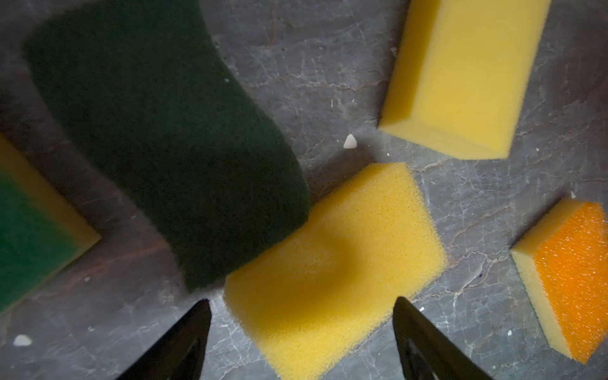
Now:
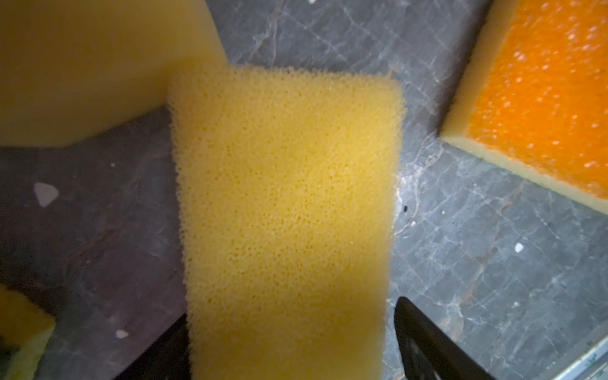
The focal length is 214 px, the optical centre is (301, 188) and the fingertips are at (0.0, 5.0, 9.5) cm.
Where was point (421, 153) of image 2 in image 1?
[500, 252]
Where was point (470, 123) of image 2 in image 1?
[536, 253]
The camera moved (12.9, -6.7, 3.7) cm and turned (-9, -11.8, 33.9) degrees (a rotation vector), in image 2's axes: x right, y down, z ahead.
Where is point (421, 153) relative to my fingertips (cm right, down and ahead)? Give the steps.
In image 1: (500, 252)
Lens distortion: small
Without the rotation = (500, 252) rotated by (9, 11.8, -33.9) degrees = (597, 61)
Shift in x = 597 - 421 = 176 px
Pixels from centre = 597 - 301 = 296 px
Depth = (focal length * move right - pixels from centre * move ahead) / shift = (214 * 12.9 - 296 * 3.7) / 176 = (2760.6 - 1095.2) / 176 = 1665.4 / 176 = 9.5 cm
Right of the camera = (x - centre x) * depth / focal length = (421 - 301) * 9.5 / 214 = 5.3 cm
Down from the camera = (y - centre y) * depth / focal length = (153 - 188) * 9.5 / 214 = -1.6 cm
Offset = (right, down, depth) - fingertips = (5.3, -1.6, 9.5) - (0.0, 5.0, 9.5) = (5.3, -6.6, 0.0) cm
Would closing now pinch that exact spot? no
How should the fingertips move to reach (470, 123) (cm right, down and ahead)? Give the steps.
In image 1: (536, 253)
Lens distortion: small
Without the rotation = (536, 253) rotated by (9, 11.8, -33.9) degrees = (653, 29)
Shift in x = 653 - 470 = 183 px
Pixels from centre = 653 - 301 = 352 px
Depth = (focal length * move right - pixels from centre * move ahead) / shift = (214 * 12.9 - 352 * 3.7) / 183 = (2760.6 - 1302.4) / 183 = 1458.2 / 183 = 8.0 cm
Right of the camera = (x - centre x) * depth / focal length = (470 - 301) * 8.0 / 214 = 6.3 cm
Down from the camera = (y - centre y) * depth / focal length = (123 - 188) * 8.0 / 214 = -2.4 cm
Offset = (right, down, depth) - fingertips = (6.3, -2.4, 8.0) - (0.0, 5.0, 9.5) = (6.3, -7.4, -1.5) cm
Would closing now pinch that exact spot? no
